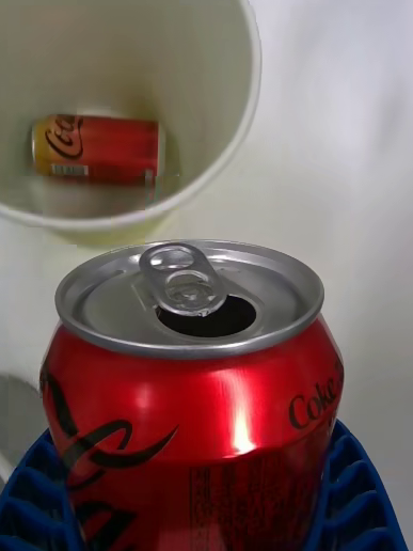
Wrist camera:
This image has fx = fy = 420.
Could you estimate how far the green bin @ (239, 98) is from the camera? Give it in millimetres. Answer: About 265 mm from the camera.
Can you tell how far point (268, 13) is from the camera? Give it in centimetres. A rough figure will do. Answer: 52 cm.
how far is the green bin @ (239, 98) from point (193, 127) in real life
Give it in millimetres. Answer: 129 mm
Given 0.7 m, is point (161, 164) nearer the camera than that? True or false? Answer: true
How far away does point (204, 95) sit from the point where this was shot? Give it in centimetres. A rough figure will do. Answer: Maybe 34 cm.
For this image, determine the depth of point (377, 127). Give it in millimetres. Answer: 533 mm or so.
